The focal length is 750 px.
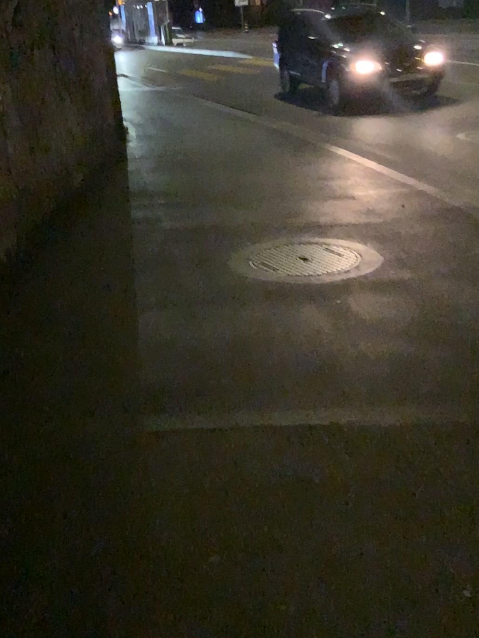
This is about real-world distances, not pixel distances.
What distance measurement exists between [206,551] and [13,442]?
1019 mm

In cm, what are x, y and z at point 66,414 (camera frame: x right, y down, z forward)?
(-71, 39, 304)

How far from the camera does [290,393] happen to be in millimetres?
3146

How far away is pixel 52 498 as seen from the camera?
2473 millimetres

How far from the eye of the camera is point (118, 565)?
2.15m

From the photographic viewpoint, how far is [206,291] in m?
4.34

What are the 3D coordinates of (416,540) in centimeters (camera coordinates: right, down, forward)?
(53, 66, 221)

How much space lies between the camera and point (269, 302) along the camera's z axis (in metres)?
4.13

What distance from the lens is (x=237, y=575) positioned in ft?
6.88

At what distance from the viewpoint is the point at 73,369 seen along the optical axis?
11.4 feet

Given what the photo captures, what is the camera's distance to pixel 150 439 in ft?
9.33

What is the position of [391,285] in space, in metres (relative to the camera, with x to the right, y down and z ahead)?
(0.88, -0.19, 4.31)

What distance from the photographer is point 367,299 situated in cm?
411

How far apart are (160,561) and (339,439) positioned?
91 cm
